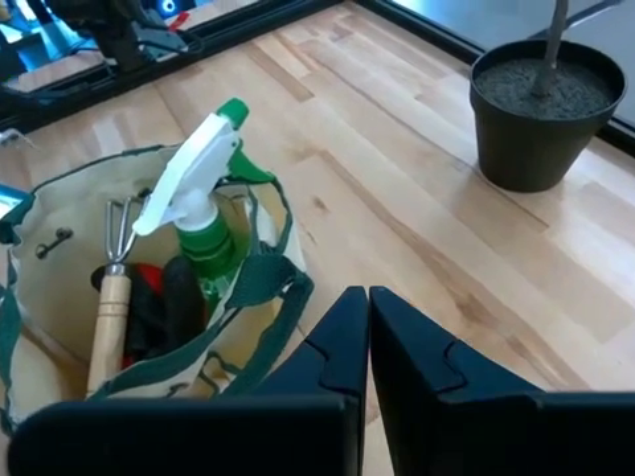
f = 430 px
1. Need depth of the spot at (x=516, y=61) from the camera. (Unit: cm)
38.6 centimeters.
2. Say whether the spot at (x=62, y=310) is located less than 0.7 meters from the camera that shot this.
Yes.
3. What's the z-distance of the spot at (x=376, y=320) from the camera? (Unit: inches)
3.5 inches.
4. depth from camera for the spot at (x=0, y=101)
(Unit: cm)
56.6 centimeters.
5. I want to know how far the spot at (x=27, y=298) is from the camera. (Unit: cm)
26.7 centimeters.
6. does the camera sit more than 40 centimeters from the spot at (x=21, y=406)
No.
